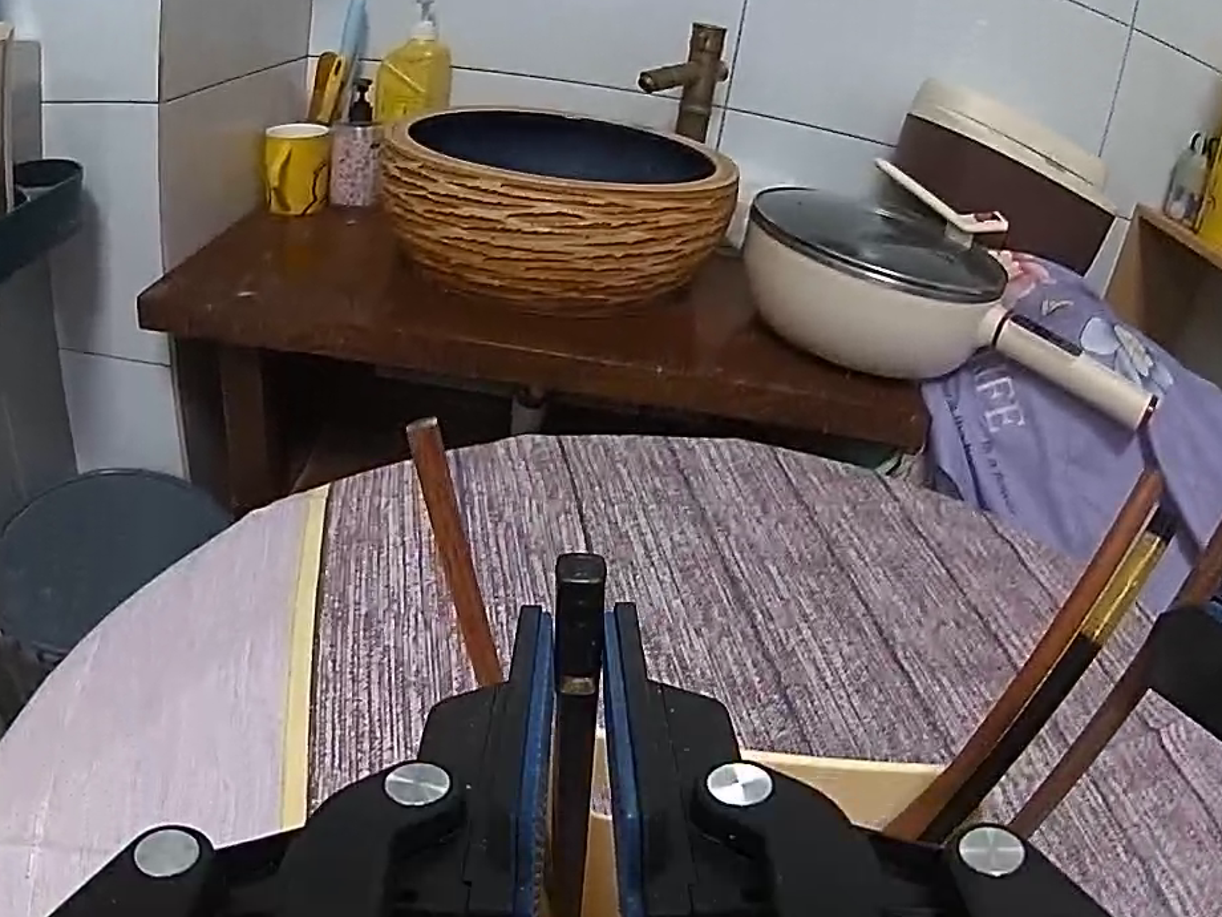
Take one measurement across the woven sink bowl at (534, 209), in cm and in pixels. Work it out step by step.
True size ≈ 34.2 cm
Edge pixels: (381, 186), (722, 237)
Apparent size = sqrt((722 - 381)^2 + (237 - 186)^2) = 345 px
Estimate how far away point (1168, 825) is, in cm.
33.3
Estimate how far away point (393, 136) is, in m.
0.790
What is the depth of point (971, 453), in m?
0.740
